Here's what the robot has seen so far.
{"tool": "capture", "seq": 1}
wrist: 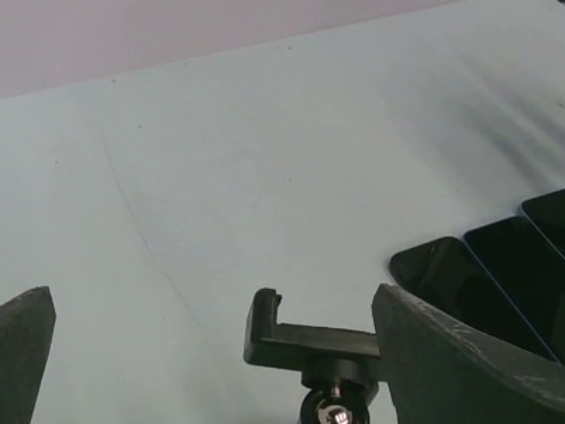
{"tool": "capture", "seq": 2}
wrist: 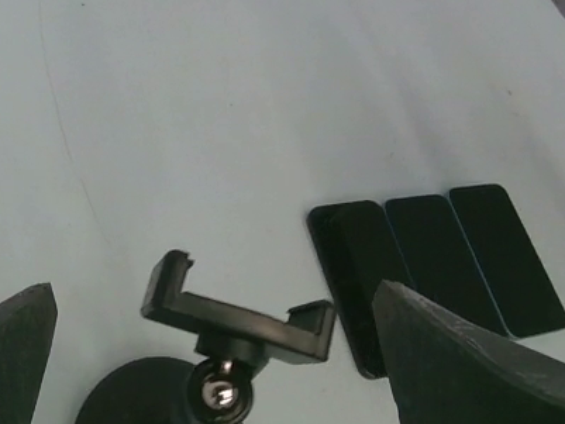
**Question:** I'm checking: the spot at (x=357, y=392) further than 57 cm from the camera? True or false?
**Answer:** false

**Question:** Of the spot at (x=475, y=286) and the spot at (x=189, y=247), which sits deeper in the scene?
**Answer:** the spot at (x=475, y=286)

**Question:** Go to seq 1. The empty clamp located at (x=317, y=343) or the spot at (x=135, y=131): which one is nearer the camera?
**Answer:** the empty clamp located at (x=317, y=343)

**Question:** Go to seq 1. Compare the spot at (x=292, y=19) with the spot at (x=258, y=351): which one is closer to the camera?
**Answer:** the spot at (x=258, y=351)

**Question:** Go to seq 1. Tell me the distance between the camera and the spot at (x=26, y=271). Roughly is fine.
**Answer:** 45 cm

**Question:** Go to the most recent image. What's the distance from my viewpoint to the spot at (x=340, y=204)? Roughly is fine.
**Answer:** 49 cm

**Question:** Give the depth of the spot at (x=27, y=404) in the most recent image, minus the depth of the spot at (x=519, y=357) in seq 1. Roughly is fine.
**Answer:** 2 cm

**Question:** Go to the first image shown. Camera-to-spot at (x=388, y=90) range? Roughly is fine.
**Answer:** 66 cm

